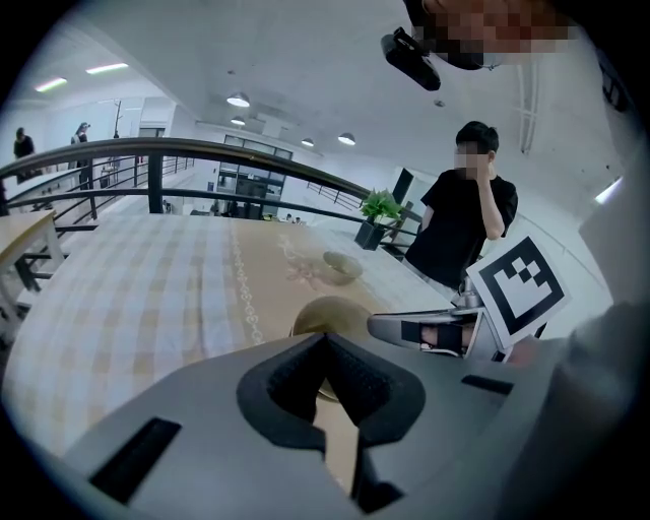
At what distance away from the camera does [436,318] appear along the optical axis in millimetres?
115

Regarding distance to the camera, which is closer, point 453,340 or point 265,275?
point 453,340

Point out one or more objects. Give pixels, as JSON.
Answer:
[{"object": "chair", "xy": [25, 255]}, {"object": "railing", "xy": [153, 164]}]

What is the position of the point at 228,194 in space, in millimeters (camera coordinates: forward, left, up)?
(638, 452, 294)

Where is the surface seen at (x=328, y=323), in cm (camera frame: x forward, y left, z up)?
(19.0, -0.8, -8.8)

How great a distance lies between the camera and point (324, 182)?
2.647 ft

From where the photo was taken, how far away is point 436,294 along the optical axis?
1.790ft

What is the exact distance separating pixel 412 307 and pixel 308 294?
0.323 m

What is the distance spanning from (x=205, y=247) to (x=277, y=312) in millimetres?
255

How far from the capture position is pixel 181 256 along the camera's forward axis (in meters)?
0.270

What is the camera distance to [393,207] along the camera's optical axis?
56.2 centimetres

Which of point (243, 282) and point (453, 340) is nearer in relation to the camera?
point (453, 340)

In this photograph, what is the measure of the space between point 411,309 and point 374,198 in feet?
1.410

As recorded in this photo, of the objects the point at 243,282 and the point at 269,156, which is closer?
the point at 243,282

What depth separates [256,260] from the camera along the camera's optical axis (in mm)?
361

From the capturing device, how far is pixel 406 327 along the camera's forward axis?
5.27 inches

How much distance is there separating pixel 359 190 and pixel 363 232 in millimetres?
383

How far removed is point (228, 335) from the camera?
0.188 metres
